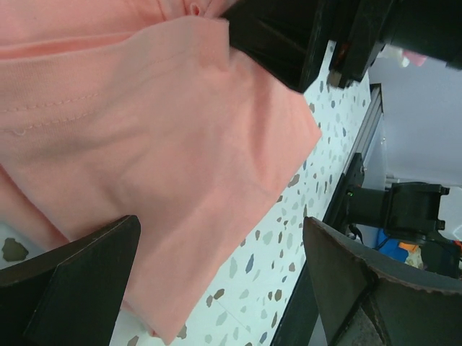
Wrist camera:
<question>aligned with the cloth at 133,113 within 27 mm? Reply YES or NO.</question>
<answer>NO.</answer>
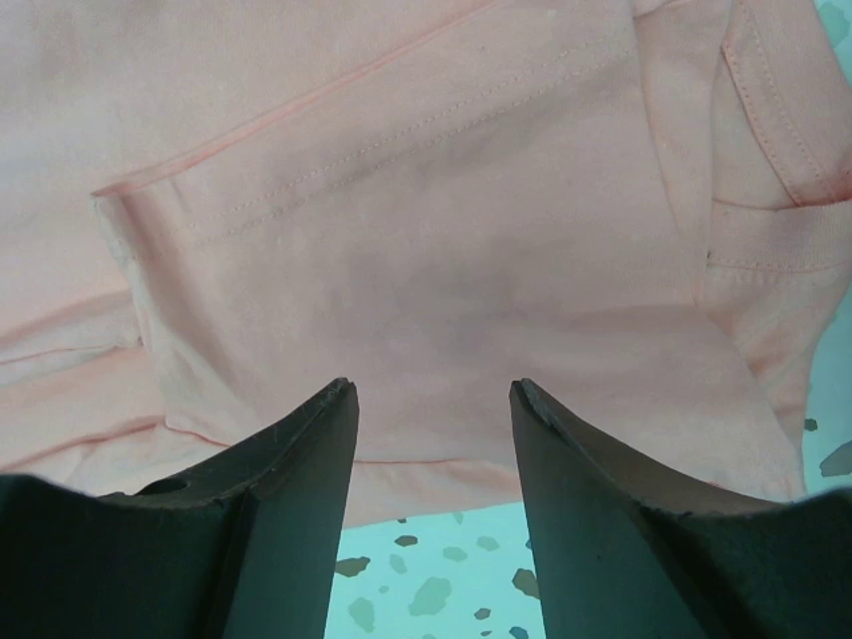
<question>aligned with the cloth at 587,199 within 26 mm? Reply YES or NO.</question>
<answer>NO.</answer>
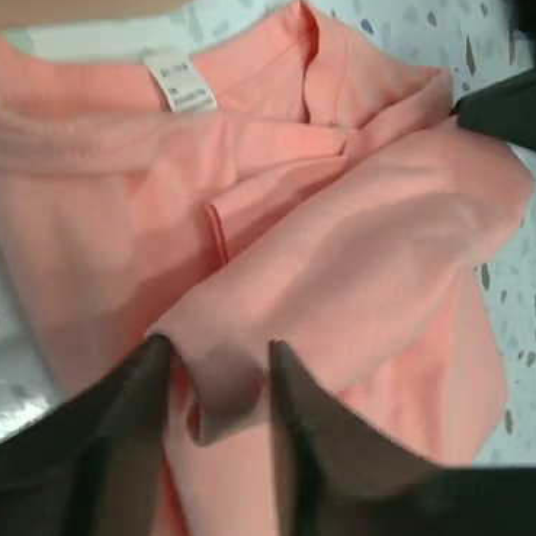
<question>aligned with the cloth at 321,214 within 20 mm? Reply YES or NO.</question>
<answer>NO.</answer>
